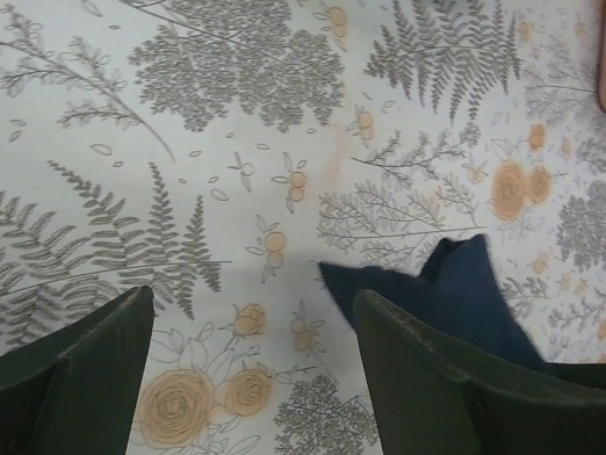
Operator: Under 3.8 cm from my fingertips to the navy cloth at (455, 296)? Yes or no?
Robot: no
